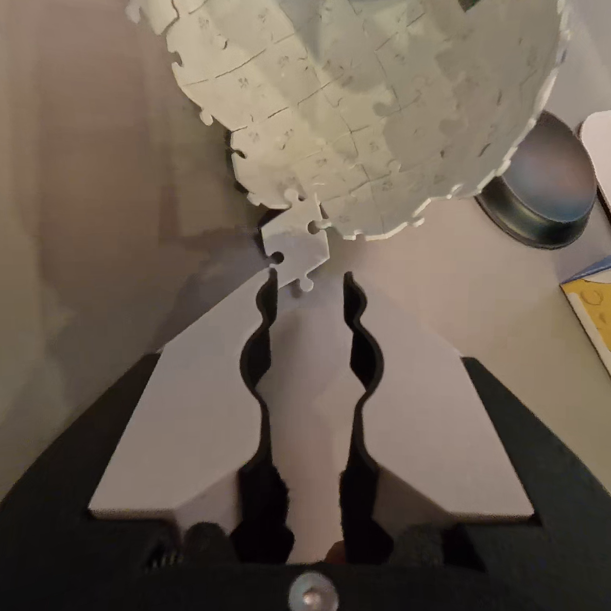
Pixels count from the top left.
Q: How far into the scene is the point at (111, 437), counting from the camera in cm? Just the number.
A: 7.4
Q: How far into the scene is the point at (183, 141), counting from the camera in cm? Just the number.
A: 17.8
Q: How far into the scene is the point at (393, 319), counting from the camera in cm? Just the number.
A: 10.7
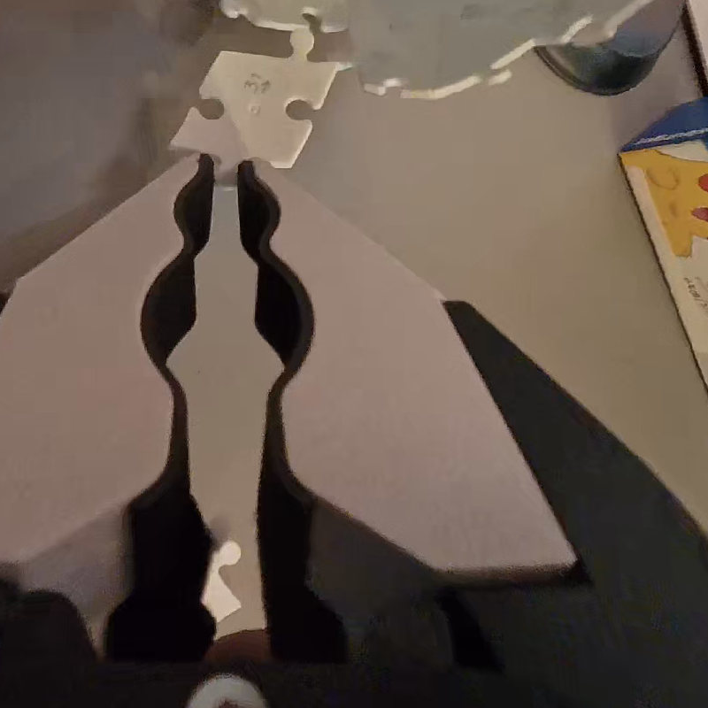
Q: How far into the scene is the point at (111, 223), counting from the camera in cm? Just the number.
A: 10.3
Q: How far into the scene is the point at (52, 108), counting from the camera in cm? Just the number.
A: 14.4
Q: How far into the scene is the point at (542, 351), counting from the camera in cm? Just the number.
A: 25.1
